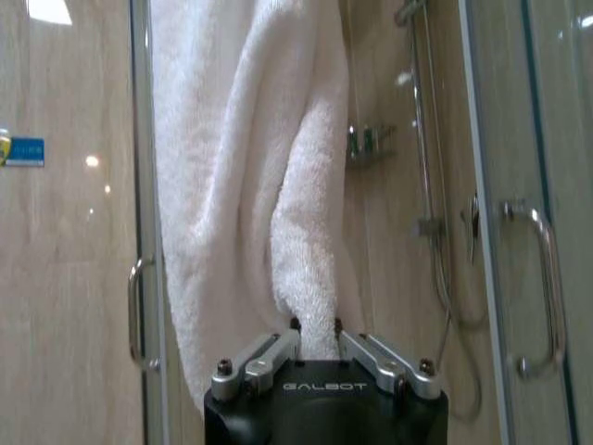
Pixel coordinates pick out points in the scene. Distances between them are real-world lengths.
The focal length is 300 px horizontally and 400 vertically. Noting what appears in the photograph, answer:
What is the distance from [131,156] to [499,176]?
3.175 ft

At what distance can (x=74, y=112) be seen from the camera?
2.978 ft

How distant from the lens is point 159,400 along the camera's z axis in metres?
0.548

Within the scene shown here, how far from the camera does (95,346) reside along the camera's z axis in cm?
87.9

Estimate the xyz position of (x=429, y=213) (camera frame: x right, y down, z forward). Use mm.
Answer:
(412, -38, 953)

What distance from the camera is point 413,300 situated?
1053mm

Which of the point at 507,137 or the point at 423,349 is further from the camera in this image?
the point at 423,349

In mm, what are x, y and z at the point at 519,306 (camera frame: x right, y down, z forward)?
(262, 68, 358)

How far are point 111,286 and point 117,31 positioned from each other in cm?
61.6

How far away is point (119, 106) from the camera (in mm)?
956

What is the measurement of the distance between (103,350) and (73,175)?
40.0cm

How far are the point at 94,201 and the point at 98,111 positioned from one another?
0.213 meters

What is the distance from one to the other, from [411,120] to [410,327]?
54.2cm

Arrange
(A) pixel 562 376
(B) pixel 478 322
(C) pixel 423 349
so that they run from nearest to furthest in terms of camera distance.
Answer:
(A) pixel 562 376, (B) pixel 478 322, (C) pixel 423 349

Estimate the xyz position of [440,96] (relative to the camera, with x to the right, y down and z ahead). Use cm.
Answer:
(44.1, -31.1, 93.7)

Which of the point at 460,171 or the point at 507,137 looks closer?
the point at 507,137

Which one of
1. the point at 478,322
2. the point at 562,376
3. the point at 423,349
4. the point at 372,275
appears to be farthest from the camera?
the point at 372,275

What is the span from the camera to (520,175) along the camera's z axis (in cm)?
36.1

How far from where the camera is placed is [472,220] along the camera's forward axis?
0.763 metres

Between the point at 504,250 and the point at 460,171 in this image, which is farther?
the point at 460,171

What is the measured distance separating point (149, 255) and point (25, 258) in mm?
532

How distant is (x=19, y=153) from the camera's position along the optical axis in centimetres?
84.9

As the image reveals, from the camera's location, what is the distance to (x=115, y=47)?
0.964 m
